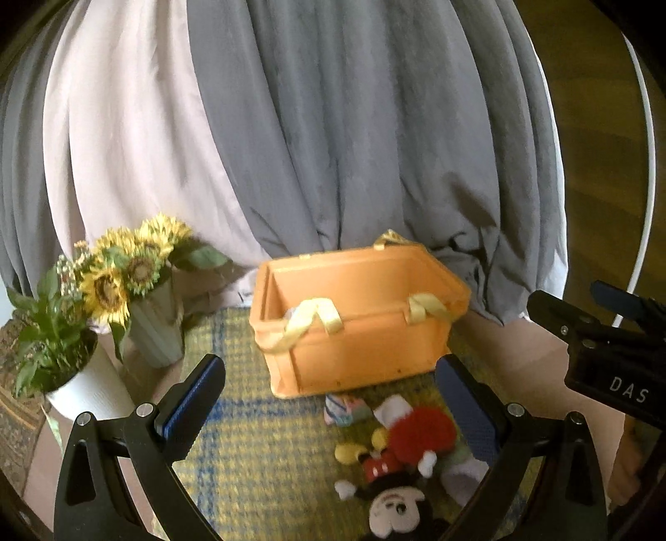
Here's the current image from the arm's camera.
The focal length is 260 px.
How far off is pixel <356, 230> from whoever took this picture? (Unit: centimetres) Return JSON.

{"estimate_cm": 48.6}

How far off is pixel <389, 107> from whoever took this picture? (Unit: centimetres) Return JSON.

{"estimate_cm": 35.2}

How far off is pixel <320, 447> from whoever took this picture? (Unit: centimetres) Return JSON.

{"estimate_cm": 27.5}

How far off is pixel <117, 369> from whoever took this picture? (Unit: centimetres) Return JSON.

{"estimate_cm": 38.6}

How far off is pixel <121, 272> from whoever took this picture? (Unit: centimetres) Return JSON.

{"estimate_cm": 26.4}

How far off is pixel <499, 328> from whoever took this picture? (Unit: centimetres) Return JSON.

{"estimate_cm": 44.2}

